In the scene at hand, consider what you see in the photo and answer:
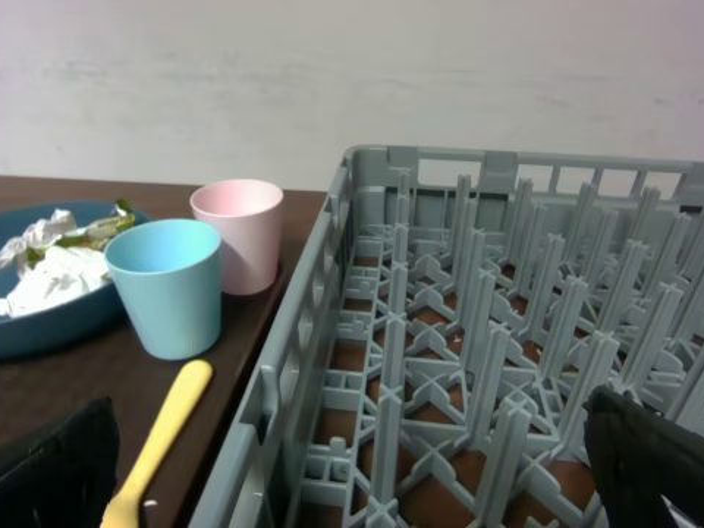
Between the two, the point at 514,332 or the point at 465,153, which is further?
the point at 465,153

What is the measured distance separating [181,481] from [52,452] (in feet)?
0.694

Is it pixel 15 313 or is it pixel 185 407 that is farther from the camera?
pixel 15 313

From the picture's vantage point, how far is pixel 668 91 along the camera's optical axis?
52.8 cm

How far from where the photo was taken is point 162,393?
1.040 feet

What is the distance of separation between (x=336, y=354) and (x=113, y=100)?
0.460m

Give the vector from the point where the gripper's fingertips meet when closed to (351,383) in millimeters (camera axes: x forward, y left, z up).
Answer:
(226, -2, -46)

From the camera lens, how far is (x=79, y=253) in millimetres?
355

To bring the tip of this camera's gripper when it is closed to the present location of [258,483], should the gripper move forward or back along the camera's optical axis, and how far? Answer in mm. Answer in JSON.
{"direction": "forward", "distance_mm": 98}

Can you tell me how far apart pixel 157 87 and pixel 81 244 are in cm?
28.7

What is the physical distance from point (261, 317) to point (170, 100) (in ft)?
1.151

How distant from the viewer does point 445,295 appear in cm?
41.3

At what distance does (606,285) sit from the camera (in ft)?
1.357

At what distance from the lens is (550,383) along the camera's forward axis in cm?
31.8

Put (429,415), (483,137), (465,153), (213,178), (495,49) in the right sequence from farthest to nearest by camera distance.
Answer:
(213,178), (483,137), (495,49), (465,153), (429,415)

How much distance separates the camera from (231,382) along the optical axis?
32.5 centimetres

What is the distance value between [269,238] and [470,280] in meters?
0.163

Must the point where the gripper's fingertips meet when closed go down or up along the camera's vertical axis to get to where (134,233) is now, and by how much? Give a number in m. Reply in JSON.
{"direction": "up", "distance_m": 0.056}

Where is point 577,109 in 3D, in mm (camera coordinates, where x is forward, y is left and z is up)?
(545, -257, 177)

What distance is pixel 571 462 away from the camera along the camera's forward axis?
0.917ft

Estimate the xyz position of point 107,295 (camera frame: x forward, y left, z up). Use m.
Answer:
(0.340, 0.177, -0.023)

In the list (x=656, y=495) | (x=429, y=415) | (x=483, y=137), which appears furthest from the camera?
(x=483, y=137)

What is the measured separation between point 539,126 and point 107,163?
1.821 feet

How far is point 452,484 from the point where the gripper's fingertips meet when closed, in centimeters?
19.0

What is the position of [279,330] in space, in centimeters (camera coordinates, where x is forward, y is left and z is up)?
(22.8, 3.5, -3.2)

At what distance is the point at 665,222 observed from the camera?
1.440ft
